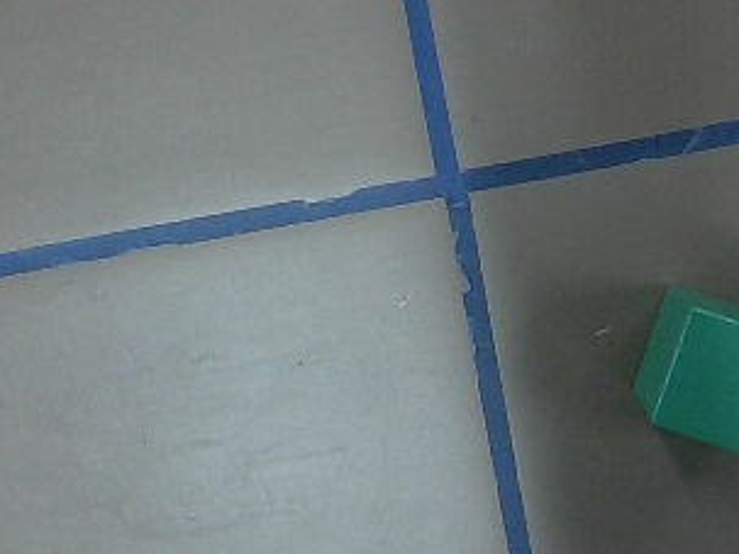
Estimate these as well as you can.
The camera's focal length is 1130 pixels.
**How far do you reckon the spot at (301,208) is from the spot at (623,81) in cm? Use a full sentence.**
The distance of the spot at (301,208) from the spot at (623,81) is about 14.6 cm.

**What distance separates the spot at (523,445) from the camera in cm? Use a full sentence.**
In this image, the depth of the spot at (523,445) is roughly 49.2 cm.

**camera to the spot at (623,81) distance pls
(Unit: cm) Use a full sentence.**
The spot at (623,81) has a depth from the camera of 46.2 cm.

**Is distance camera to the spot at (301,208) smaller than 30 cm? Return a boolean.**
False

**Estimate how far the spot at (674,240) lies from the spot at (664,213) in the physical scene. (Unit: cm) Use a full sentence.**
The distance from the spot at (664,213) to the spot at (674,240) is 1.2 cm.

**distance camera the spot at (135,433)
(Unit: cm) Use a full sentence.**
Judging by eye, the spot at (135,433) is 50.5 cm from the camera.

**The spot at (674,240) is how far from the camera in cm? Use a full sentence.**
Seen from the camera, the spot at (674,240) lies at a depth of 47.2 cm.

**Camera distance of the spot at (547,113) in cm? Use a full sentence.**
The spot at (547,113) has a depth from the camera of 46.7 cm.

